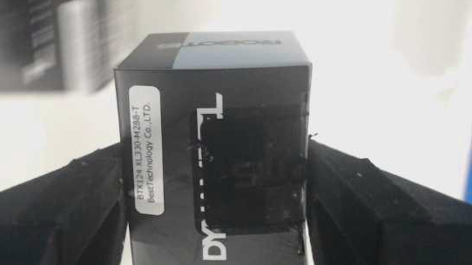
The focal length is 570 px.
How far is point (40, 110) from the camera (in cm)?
26.2
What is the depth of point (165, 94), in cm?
12.5
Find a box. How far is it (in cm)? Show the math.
Pixel: (213, 102)
Edge pixels: (123, 154), (306, 154)
Size in the image = 306 - 123 = 183 px
Real size ≈ 4.2 cm
Depth = focal length × real size / size in the image = 570 × 4.2 / 183 = 13.1 cm
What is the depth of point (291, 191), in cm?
13.0
